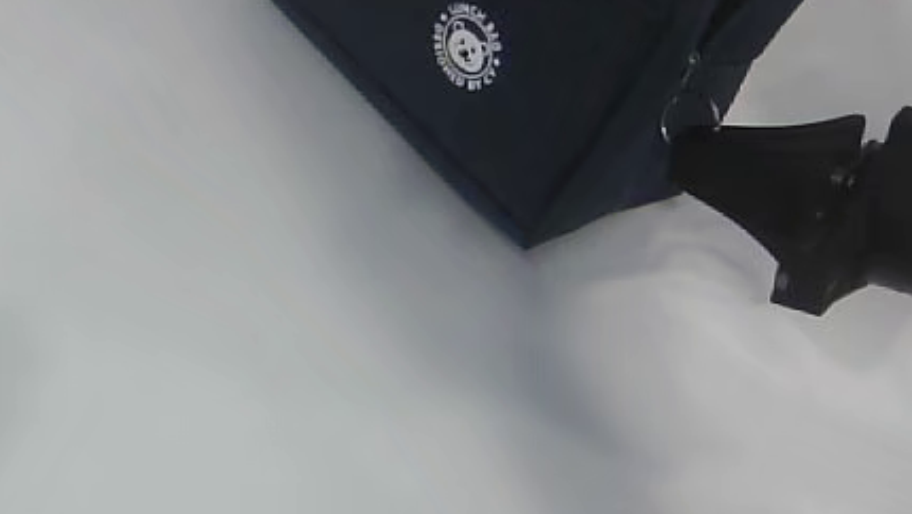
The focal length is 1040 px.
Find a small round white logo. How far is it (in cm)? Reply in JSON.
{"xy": [465, 41], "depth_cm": 40.4}
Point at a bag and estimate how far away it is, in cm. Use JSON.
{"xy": [541, 26], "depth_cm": 37.5}
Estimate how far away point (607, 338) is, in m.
0.472
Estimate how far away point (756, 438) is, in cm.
47.2
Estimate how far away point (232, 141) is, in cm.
46.4
